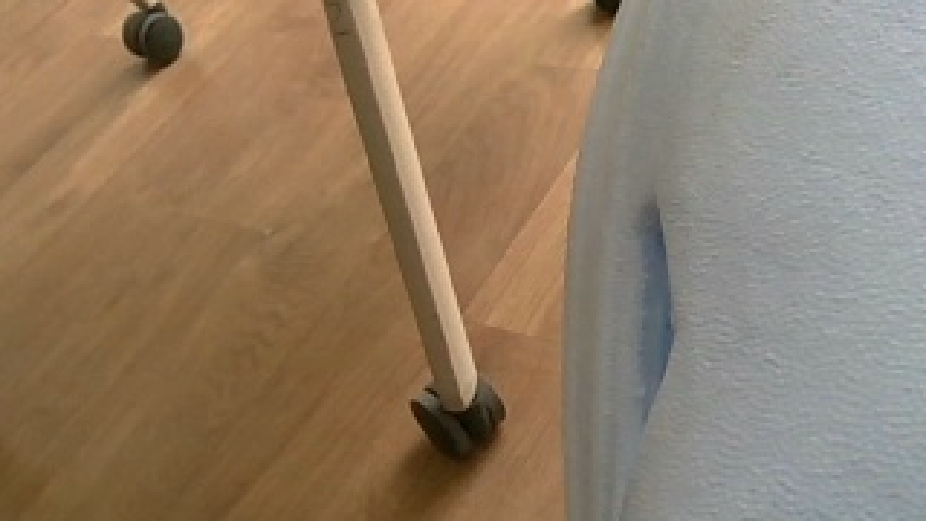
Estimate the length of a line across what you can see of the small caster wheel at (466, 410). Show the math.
True size ≈ 5.1 cm
Edge pixels: (426, 437), (494, 392)
Size in pixels = √((494 - 426)² + (437 - 392)²) = 82 px
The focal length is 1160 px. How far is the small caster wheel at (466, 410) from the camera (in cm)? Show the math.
Depth = focal length × true size / size in pixels = 1160 × 5.1 / 82 = 72.1 cm
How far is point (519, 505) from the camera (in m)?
0.691
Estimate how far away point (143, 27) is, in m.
1.141
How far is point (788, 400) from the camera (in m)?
0.070
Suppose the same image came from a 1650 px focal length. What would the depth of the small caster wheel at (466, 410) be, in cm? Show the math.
Depth = focal length × true size / size in pixels = 1650 × 5.1 / 82 = 102.6 cm
